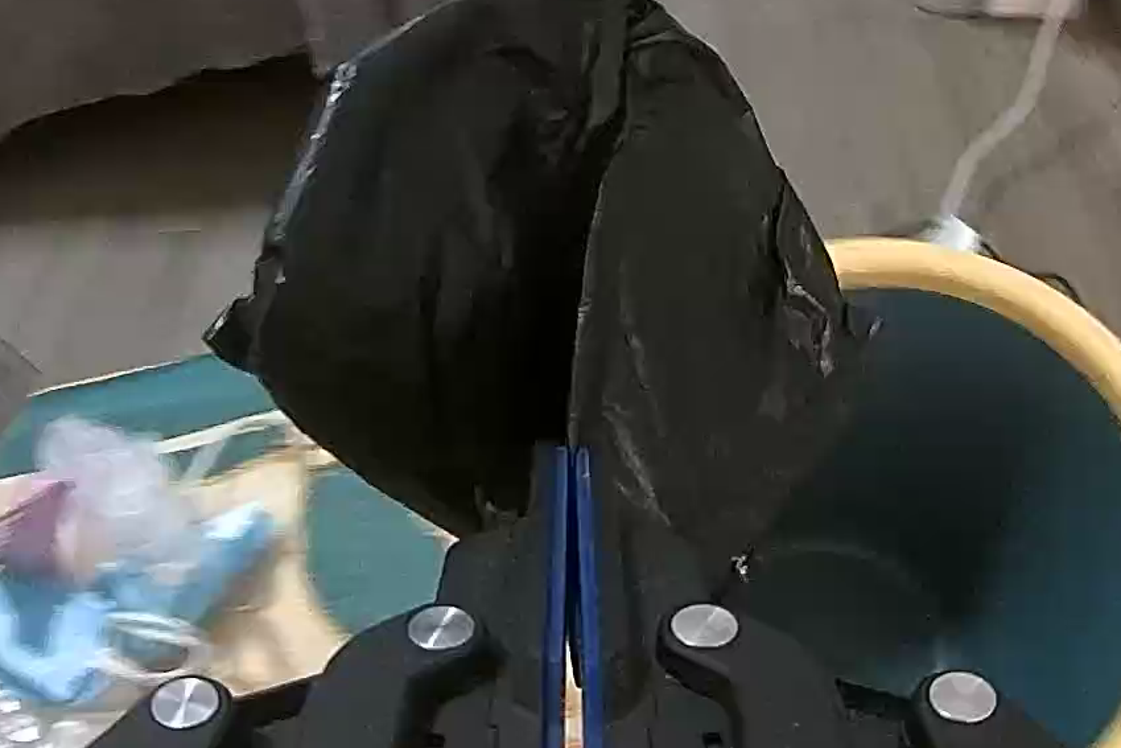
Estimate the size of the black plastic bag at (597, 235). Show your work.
Actual span ≈ 9.5 cm
Edges: (399, 499), (724, 68)
Span in the image = √((724 - 399)² + (499 - 68)²) = 540 px
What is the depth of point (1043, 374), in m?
0.315
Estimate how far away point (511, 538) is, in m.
0.097
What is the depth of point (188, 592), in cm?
29.2
